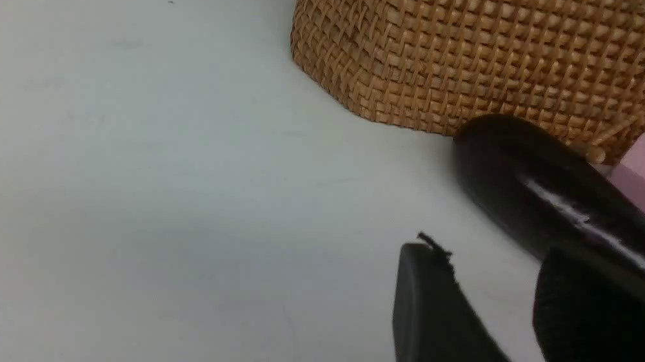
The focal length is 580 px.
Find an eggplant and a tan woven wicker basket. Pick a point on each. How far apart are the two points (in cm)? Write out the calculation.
Eggplant: pixel (528, 180), depth: about 25.3 cm
Tan woven wicker basket: pixel (482, 8), depth: about 26.2 cm
Gap in the image plane: about 7.8 cm
Depth gap = 26.2 - 25.3 = 0.9 cm
Total distance = sqrt(gap in the image plane^2 + depth gap^2) = sqrt(7.8^2 + 0.9^2) = 7.9 cm
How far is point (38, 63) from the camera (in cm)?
29.7
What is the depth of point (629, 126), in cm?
29.1
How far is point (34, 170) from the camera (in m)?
0.25
